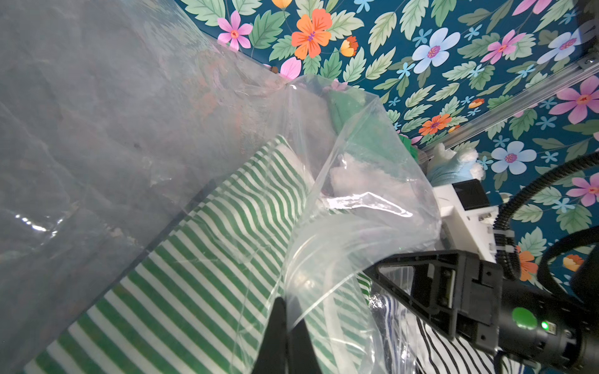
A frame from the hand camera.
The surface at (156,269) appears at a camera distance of 14.9 cm.
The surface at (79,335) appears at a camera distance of 11.5 cm.
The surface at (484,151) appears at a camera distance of 63.7 cm.
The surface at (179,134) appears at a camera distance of 23.9 cm.
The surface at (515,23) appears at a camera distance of 40.0 cm.
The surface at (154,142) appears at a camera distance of 21.9 cm.
